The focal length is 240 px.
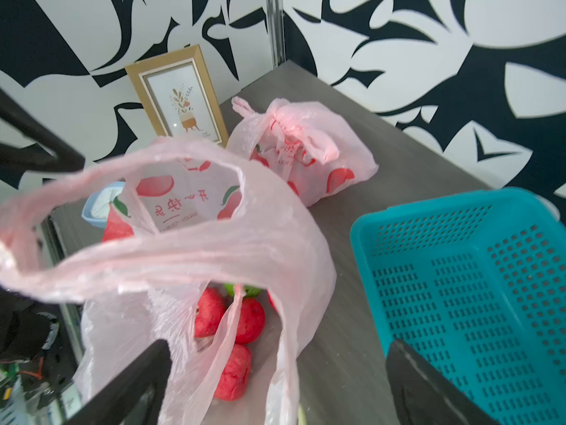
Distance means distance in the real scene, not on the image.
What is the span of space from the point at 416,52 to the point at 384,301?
43.4cm

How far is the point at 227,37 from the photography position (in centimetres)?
61.2

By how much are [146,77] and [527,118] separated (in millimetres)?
659

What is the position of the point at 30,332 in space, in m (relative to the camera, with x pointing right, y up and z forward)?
(-0.381, -0.169, 0.359)

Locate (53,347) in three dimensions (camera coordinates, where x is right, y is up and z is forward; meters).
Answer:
(-0.374, -0.205, 0.388)

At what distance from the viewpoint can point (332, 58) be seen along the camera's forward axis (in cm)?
60.8

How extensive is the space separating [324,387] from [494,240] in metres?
0.328

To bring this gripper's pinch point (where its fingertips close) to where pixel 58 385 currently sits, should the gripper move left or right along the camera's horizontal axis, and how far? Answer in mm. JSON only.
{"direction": "left", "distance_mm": 343}

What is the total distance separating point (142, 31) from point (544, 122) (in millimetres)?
744

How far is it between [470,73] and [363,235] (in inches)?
13.46

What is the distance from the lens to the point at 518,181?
0.437m

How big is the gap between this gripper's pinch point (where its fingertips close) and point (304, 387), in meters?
0.299

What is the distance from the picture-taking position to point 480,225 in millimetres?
362

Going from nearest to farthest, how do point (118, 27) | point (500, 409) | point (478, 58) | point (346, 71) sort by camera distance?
point (500, 409)
point (478, 58)
point (118, 27)
point (346, 71)

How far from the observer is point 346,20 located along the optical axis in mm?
524

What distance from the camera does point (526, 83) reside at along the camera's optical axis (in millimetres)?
362

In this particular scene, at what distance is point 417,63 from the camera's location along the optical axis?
464 mm

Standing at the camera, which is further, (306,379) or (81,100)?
(81,100)

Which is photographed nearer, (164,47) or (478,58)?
(478,58)

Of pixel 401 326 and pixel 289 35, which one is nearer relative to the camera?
pixel 401 326

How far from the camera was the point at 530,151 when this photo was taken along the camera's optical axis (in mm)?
402

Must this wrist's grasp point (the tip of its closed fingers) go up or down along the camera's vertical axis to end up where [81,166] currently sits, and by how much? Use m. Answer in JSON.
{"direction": "up", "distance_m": 0.083}

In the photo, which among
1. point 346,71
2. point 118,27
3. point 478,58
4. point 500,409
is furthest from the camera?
point 346,71

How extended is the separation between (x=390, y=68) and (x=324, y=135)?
1.096 feet

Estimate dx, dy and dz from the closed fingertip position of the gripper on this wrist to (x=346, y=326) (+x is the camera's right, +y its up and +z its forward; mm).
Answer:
(96, -112, 268)

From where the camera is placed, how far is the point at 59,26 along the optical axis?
0.418 metres

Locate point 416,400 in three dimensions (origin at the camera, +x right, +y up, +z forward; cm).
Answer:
(4.5, -5.9, 7.9)
